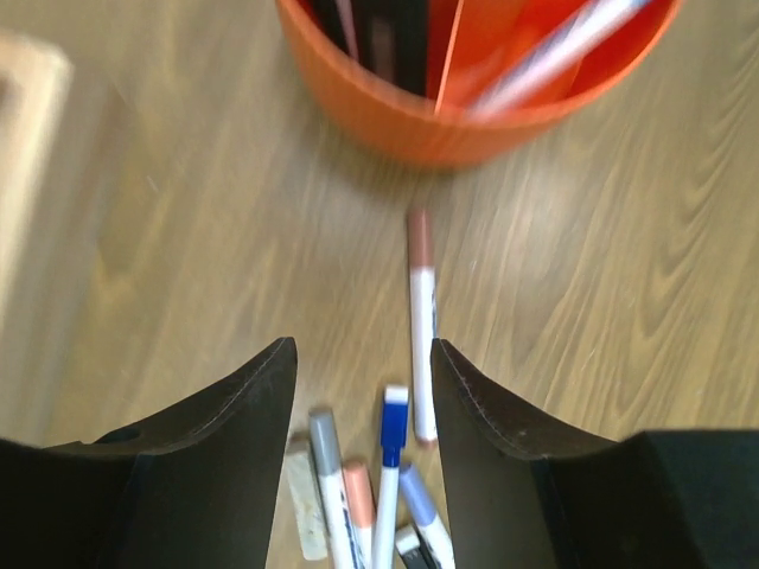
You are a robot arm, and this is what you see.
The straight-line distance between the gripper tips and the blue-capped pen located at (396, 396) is 3.7 in.
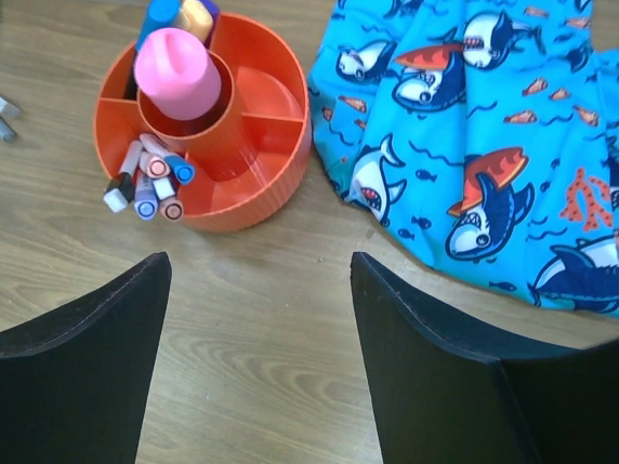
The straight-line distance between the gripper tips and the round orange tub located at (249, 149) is 7.1 in.
